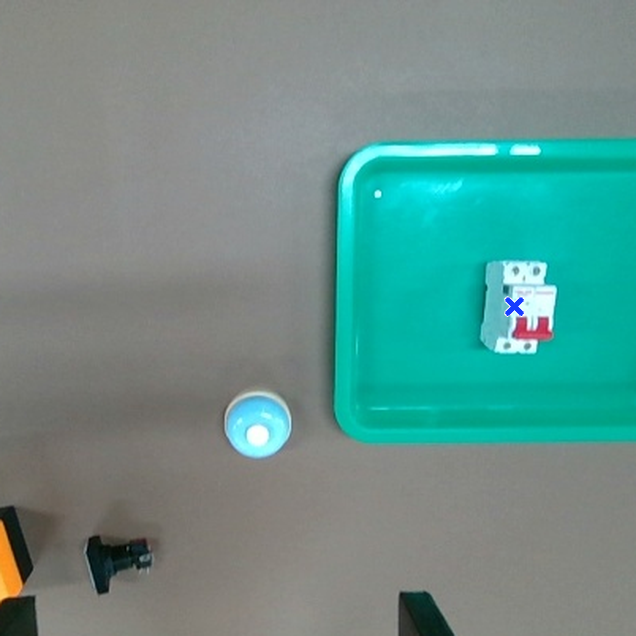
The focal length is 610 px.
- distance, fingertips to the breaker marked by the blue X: 16 inches
